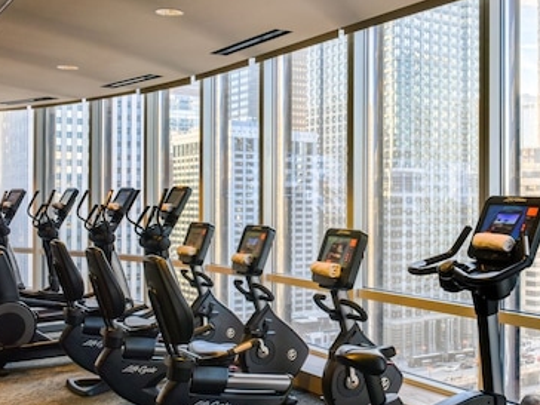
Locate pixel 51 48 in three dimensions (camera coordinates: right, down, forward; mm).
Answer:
(-1902, -1353, 6434)

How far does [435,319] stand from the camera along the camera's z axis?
4905 mm

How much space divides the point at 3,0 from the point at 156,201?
14.0ft

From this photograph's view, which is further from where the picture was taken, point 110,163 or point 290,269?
point 110,163

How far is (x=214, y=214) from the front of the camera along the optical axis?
306 inches

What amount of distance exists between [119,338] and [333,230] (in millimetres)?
1502

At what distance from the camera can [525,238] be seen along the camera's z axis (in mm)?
3078

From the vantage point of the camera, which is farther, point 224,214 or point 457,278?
point 224,214

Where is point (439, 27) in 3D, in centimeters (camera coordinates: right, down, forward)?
(121, -125, 492)

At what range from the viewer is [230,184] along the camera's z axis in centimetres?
762

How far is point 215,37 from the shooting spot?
588 cm

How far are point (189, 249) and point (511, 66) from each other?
2.94 metres

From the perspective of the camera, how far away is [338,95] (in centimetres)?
604

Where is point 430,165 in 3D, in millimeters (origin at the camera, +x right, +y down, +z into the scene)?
(1174, -271, 5072)

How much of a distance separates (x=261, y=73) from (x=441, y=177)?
2537mm

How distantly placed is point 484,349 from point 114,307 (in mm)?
2337

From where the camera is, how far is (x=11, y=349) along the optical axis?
607 centimetres

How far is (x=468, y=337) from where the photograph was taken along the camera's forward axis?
15.3 feet

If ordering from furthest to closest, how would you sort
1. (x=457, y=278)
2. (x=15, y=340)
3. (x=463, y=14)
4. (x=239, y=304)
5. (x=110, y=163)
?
(x=110, y=163)
(x=239, y=304)
(x=15, y=340)
(x=463, y=14)
(x=457, y=278)

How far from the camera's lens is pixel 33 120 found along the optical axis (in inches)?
423

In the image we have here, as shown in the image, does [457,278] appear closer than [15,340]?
Yes

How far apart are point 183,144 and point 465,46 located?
442 cm

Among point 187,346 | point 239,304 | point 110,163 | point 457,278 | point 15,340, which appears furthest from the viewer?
point 110,163
